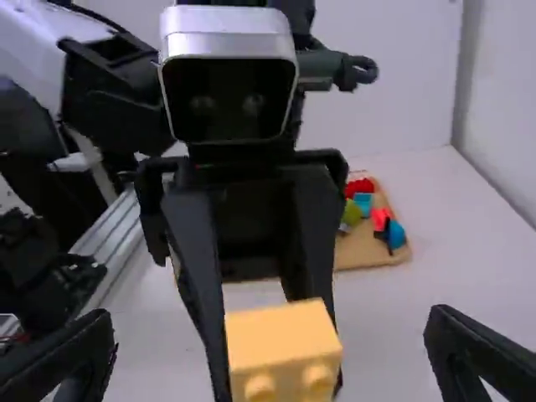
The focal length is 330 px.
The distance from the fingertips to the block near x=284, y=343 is 0.6 cm.
